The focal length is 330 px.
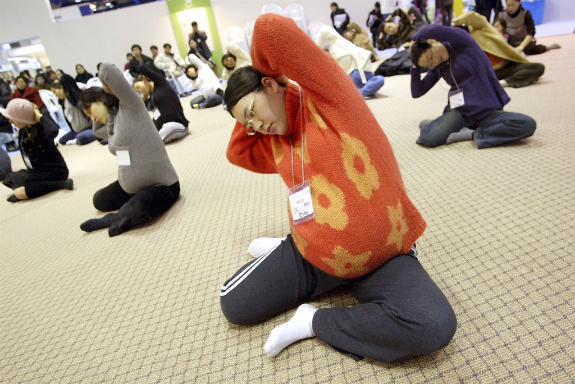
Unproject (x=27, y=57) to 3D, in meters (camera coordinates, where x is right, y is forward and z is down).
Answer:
(-6.06, 7.82, -3.14)

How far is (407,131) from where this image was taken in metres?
2.38

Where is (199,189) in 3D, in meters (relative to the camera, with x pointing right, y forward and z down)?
(-0.57, 2.16, -0.02)

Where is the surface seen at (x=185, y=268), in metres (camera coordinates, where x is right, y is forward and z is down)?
(-0.43, 1.41, 0.32)

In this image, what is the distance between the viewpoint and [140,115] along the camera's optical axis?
178cm

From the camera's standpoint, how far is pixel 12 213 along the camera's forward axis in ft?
8.35

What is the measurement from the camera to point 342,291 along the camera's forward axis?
43.1 inches

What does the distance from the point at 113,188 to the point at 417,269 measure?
6.15ft

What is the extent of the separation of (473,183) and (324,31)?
2.40 metres

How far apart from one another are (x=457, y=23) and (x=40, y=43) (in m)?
9.23

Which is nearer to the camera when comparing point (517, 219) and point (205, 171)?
point (517, 219)

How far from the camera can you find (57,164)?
2717 mm

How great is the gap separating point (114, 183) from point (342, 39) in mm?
2555

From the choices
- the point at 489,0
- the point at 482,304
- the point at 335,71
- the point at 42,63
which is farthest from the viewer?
the point at 42,63

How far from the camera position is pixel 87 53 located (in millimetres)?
8188

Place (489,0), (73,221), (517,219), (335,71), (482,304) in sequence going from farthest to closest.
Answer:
1. (489,0)
2. (73,221)
3. (517,219)
4. (482,304)
5. (335,71)

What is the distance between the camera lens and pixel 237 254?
1411 millimetres

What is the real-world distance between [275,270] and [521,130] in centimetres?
155

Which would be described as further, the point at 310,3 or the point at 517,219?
the point at 310,3

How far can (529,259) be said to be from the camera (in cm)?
105

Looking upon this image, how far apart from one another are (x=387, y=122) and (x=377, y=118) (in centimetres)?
13

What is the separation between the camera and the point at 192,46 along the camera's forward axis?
709 centimetres

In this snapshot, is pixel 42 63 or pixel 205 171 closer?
pixel 205 171
